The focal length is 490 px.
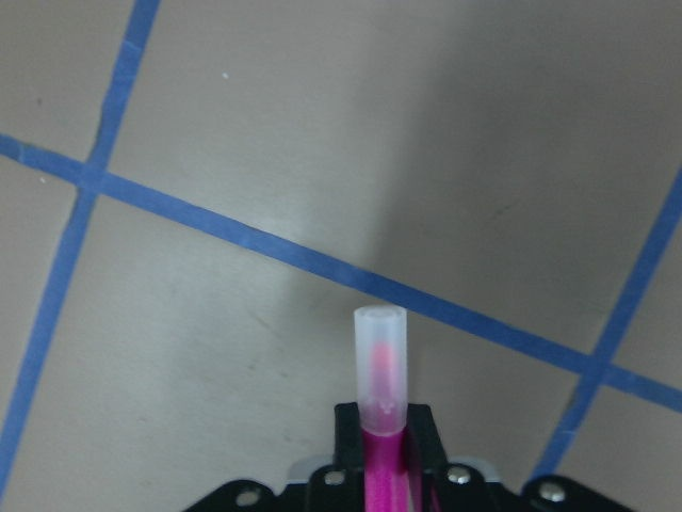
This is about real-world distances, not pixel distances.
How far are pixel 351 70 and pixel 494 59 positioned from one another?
0.062 m

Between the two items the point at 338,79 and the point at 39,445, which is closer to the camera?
the point at 338,79

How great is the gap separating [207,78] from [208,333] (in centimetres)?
11.4

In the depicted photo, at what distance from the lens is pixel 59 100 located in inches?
8.47

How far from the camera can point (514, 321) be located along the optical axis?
23.0 cm

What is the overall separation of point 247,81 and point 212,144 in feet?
0.102

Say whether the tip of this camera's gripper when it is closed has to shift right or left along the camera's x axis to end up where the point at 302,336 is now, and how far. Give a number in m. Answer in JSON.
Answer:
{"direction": "left", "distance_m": 0.032}

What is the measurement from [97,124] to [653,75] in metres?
0.243

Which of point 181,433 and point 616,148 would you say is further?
point 181,433

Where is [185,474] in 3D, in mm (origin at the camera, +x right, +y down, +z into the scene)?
(-77, 106, 242)

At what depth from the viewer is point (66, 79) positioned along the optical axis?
0.701 feet

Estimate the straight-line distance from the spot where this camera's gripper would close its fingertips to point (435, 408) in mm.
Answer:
84

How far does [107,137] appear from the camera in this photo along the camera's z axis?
0.714 ft

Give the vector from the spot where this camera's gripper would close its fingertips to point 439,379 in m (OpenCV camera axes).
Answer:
(0.033, 0.000, 0.074)

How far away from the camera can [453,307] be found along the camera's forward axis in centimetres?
22.7

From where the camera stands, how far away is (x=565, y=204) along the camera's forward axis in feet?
0.727

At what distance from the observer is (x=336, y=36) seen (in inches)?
8.30

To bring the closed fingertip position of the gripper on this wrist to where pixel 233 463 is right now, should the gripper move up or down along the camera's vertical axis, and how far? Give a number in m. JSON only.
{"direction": "down", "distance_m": 0.043}

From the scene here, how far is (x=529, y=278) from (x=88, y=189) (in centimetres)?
20.3

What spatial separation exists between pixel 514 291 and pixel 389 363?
0.105m

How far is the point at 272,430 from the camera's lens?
23.9cm

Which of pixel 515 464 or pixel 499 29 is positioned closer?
pixel 499 29

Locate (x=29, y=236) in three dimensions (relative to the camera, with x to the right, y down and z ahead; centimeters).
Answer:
(-14.3, -1.0, 22.5)

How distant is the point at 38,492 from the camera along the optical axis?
244mm

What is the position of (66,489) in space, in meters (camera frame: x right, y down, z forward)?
(-0.137, 0.114, 0.243)
